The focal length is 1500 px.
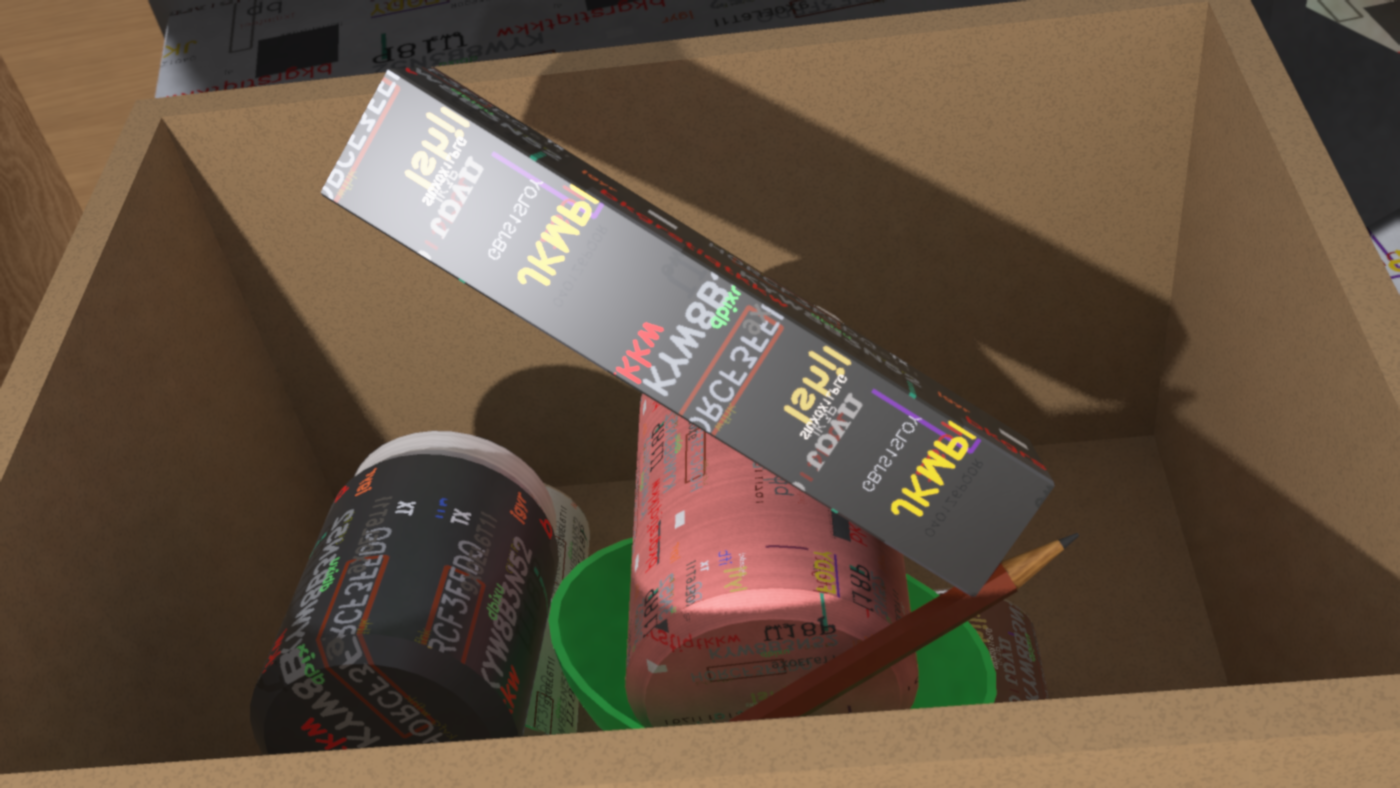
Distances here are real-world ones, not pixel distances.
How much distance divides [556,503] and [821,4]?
18.95 inches

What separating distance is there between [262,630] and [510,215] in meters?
0.277

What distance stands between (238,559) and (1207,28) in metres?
0.406

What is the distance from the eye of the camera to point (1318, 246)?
1.388 feet

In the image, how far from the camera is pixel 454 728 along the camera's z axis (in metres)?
0.443

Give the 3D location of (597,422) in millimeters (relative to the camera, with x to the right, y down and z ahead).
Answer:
(-45, 13, 658)

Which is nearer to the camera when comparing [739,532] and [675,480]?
[739,532]

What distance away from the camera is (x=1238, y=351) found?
51.5cm

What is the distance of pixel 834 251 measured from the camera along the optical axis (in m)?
0.590

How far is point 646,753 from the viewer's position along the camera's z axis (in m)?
0.331

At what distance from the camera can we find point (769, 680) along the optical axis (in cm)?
43.1

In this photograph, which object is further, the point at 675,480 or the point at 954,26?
the point at 954,26

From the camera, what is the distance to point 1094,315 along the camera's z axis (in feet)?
2.016

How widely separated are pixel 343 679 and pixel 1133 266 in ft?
1.137

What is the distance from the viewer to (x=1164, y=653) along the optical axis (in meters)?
0.585

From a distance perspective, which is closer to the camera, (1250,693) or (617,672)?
(1250,693)

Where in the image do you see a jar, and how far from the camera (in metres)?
(416, 605), 0.444 metres

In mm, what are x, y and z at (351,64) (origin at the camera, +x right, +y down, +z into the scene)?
(-229, -216, 982)
